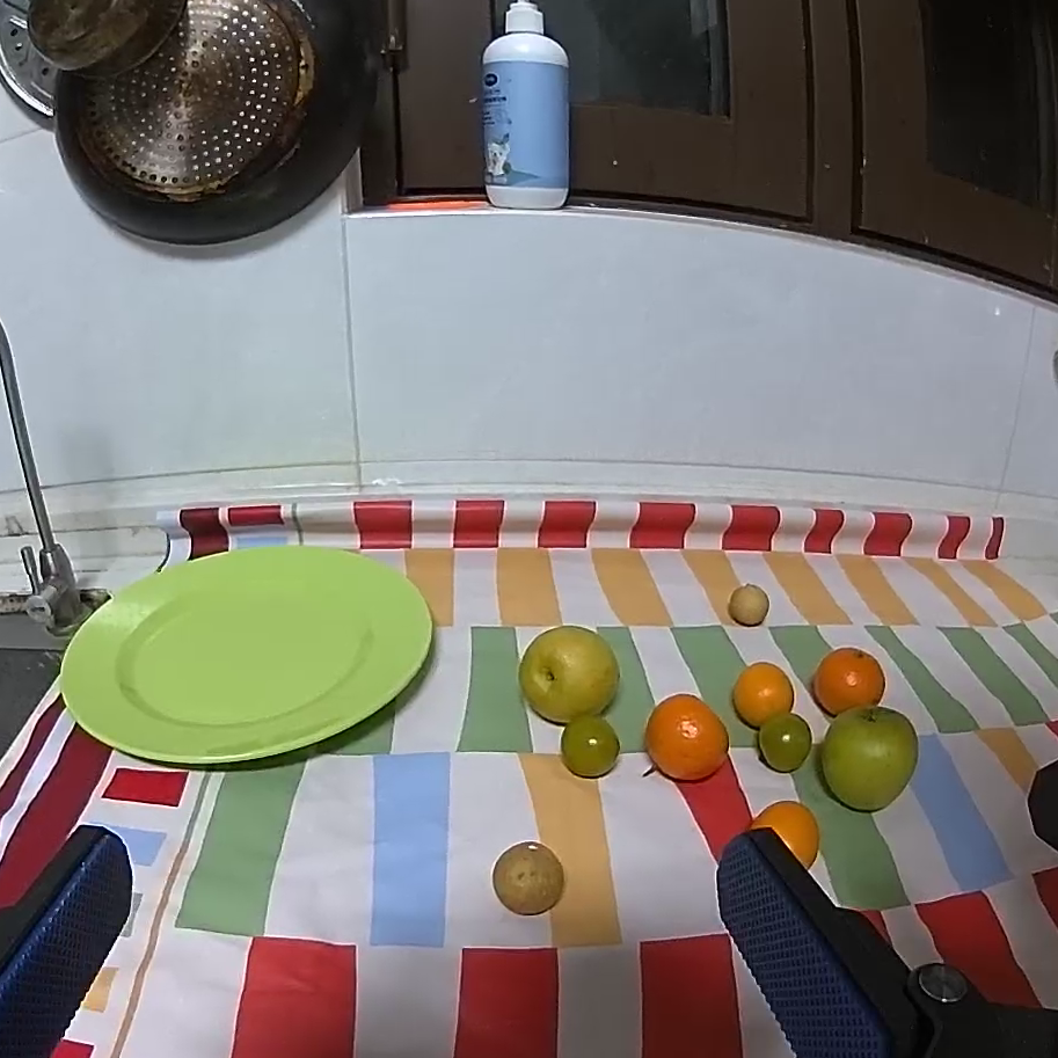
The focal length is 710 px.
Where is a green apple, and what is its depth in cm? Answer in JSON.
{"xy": [570, 671], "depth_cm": 34.1}
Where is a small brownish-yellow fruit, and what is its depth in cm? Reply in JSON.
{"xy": [532, 881], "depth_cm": 25.8}
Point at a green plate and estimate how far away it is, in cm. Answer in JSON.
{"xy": [235, 655], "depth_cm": 41.8}
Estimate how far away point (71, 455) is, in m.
0.529
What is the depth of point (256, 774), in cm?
33.5
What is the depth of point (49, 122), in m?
0.377
